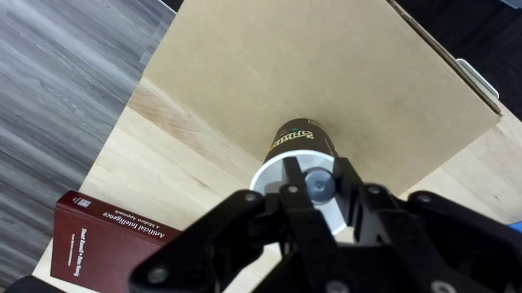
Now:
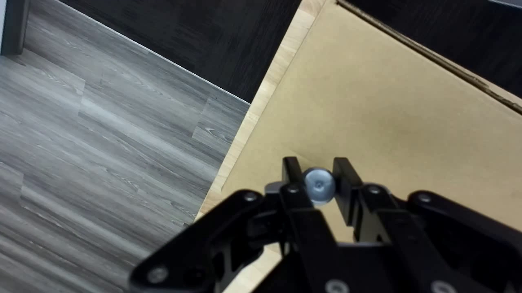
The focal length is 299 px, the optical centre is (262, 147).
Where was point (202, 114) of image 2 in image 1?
[153, 38]
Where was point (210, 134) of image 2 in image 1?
hidden
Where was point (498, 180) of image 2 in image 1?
[384, 89]
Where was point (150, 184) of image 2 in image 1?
[90, 106]
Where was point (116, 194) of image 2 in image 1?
[50, 112]
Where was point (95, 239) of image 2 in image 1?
[25, 157]
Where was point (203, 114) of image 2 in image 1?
[153, 38]
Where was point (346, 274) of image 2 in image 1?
on the gripper
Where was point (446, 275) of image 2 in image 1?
on the gripper
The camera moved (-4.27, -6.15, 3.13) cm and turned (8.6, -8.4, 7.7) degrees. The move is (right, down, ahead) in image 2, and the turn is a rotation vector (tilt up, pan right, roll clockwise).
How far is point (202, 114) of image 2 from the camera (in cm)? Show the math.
In image 1: (153, 38)
Lens distortion: small
With the camera's turn undone = (153, 38) rotated by (-8.6, 8.4, -7.7) degrees = (194, 101)
Disparity in y = 101 - 114 = -13 px
Pixels from centre = 101 - 147 = -46 px
Depth = (focal length * move down - pixels from centre * move ahead) / disparity = (299 * (-6.15) - (-46) * 3.13) / (-13) = (-1838.85 - (-143.98)) / (-13) = -1694.87 / (-13) = 130.4 cm
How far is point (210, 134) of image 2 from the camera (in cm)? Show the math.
In image 1: hidden, so can't triangulate
Depth by eye ~ 132.2 cm
